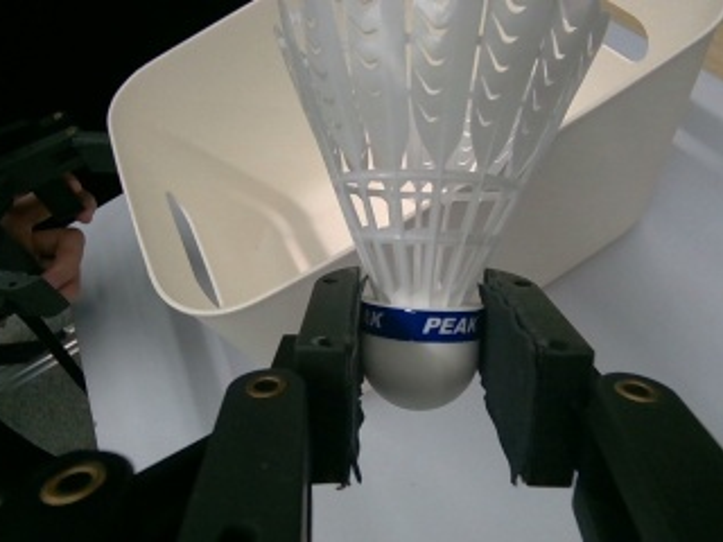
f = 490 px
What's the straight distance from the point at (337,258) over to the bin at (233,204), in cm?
19.6 cm
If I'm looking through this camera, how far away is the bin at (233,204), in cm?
34.4 cm
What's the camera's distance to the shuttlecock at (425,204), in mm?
73 mm
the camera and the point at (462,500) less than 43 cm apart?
yep
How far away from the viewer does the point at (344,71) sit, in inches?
2.6 in
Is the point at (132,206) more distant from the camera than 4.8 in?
yep
